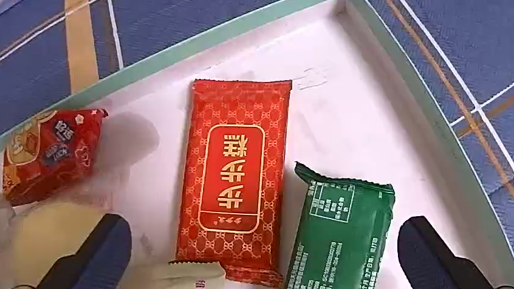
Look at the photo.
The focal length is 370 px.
Operator: In the camera view, does sliding the red packet at pixel (239, 120) toward the green packet at pixel (340, 241) mean moving it left or right?
Robot: right
Operator: A guess about which side of the red packet at pixel (239, 120) the green packet at pixel (340, 241) is on turned out correct. Which side was guessed, left or right?
Robot: right
